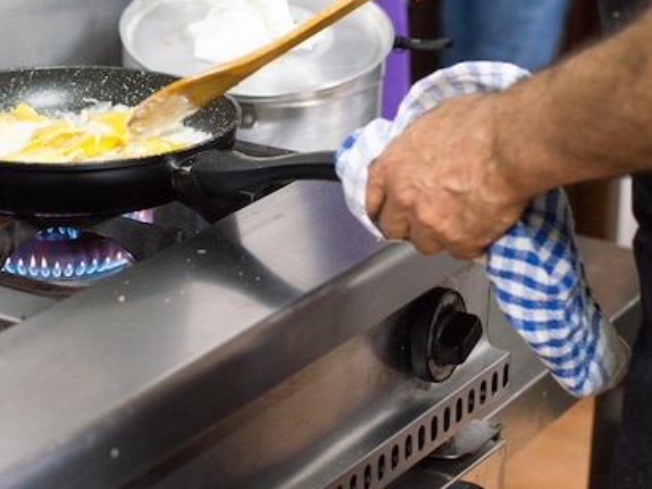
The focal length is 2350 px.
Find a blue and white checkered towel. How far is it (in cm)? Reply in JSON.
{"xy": [514, 256], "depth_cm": 163.2}
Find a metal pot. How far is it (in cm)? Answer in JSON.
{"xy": [284, 83], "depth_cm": 216.7}
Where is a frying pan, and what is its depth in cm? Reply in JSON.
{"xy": [76, 177], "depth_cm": 175.6}
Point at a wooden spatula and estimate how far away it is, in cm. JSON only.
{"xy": [235, 70], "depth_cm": 186.3}
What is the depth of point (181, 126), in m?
1.949
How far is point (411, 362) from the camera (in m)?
1.806
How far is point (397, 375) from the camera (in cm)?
181.2
